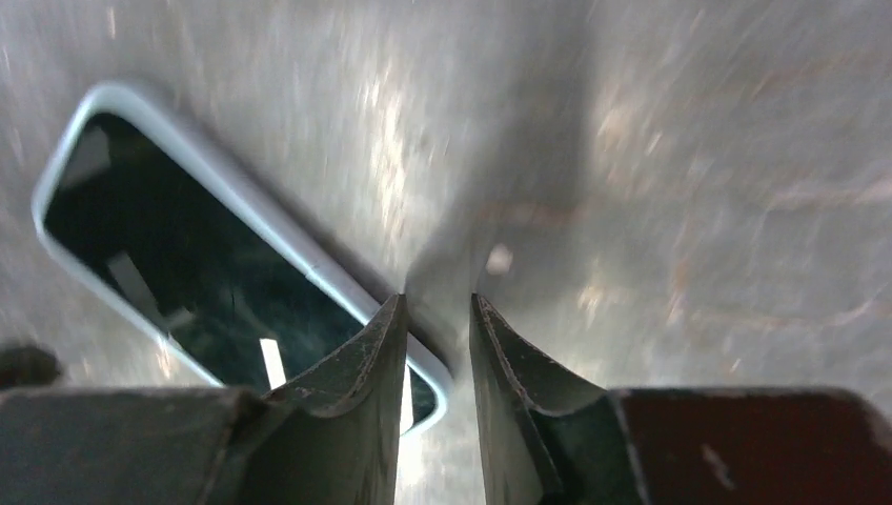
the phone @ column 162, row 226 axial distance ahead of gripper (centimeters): 2.4
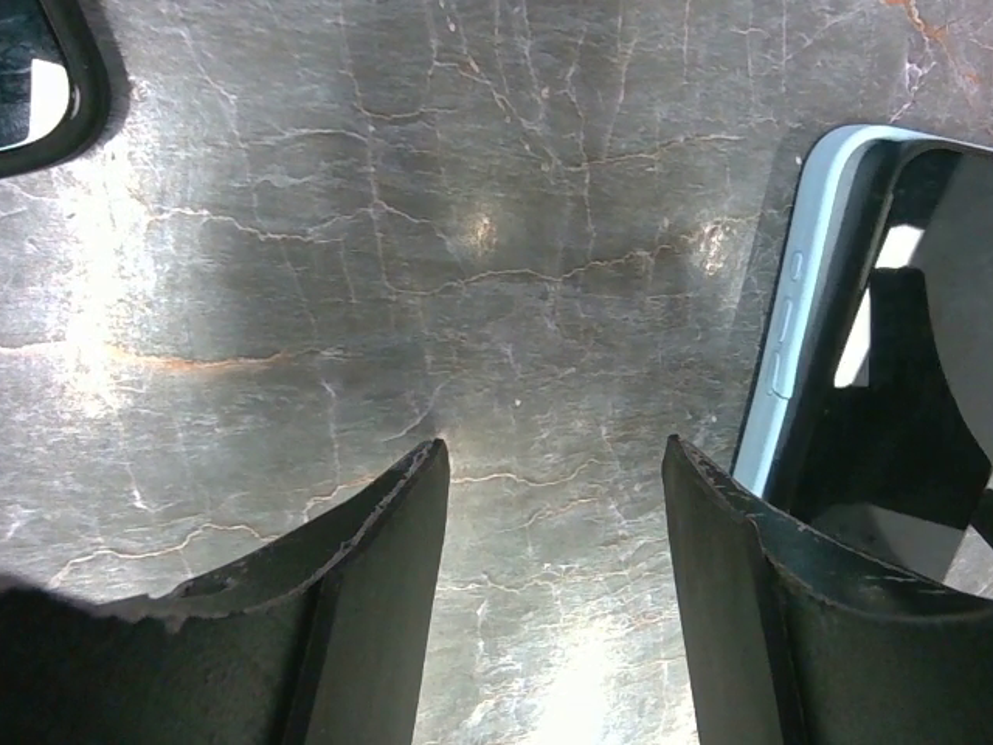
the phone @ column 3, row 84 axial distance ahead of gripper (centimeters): 1.5
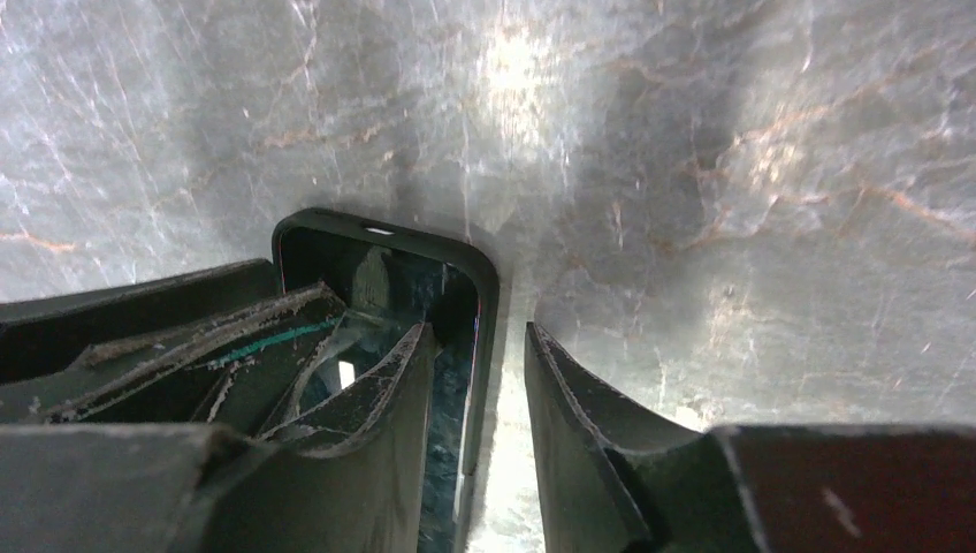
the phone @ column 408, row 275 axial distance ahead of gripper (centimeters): 1.3
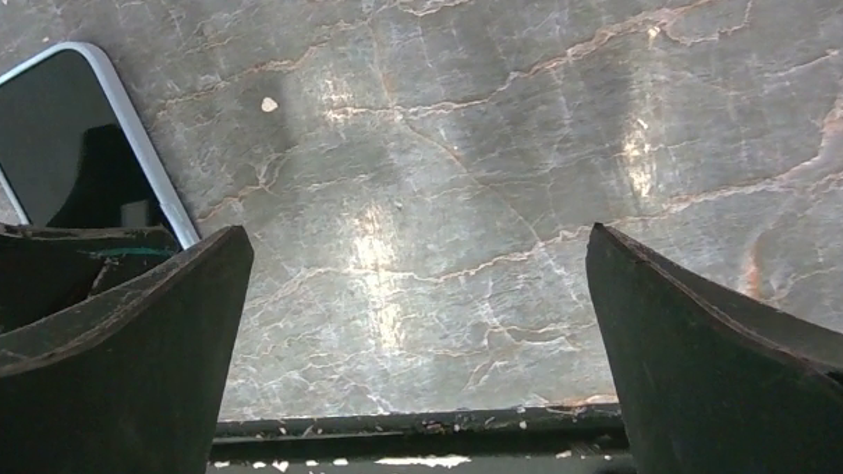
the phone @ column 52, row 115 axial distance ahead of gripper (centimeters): 11.2
